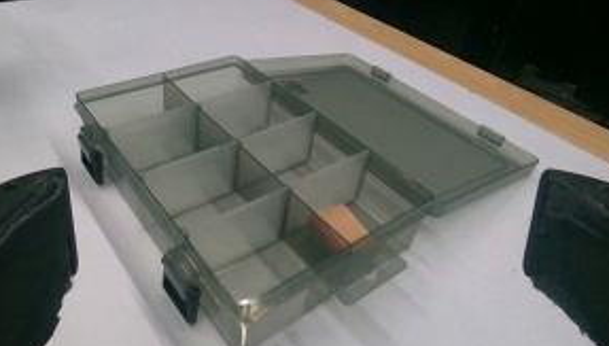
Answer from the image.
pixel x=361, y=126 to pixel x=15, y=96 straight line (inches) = 11.0
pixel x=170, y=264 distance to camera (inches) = 8.4
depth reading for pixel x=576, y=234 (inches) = 3.3
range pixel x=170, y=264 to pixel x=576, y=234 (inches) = 6.8
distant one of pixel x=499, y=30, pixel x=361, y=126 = pixel x=499, y=30
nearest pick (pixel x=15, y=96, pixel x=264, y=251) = pixel x=264, y=251
